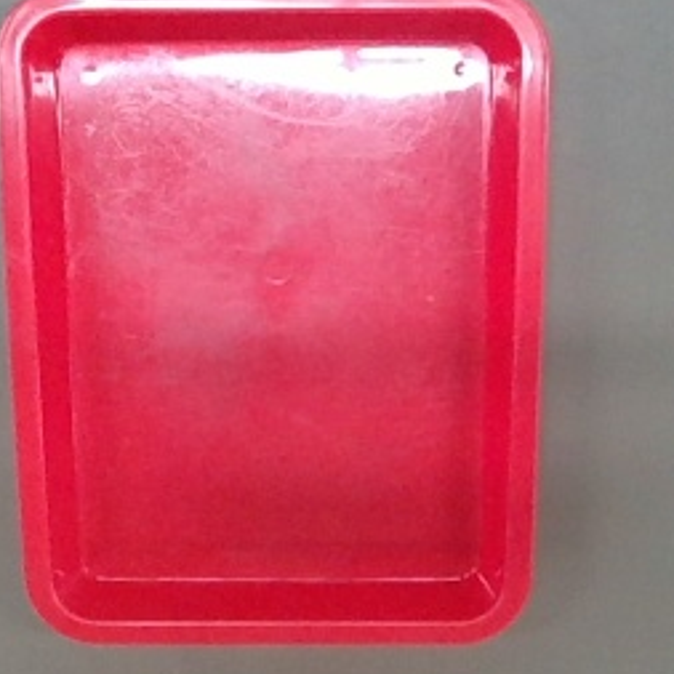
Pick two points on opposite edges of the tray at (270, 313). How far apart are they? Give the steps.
Physical span ≈ 26.5 cm
Opposite edges: (9, 314), (542, 314)
Apparent span = 542 − 9 = 533 px
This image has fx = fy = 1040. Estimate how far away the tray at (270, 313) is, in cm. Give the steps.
Distance = focal length × physical span ÷ apparent span = 1040 × 26.5 ÷ 533 = 51.7 cm
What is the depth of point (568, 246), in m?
0.532
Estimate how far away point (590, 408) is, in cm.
54.8
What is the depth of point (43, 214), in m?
0.516
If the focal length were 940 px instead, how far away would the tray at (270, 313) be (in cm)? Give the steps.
Distance = focal length × physical span ÷ apparent span = 940 × 26.5 ÷ 533 = 46.7 cm
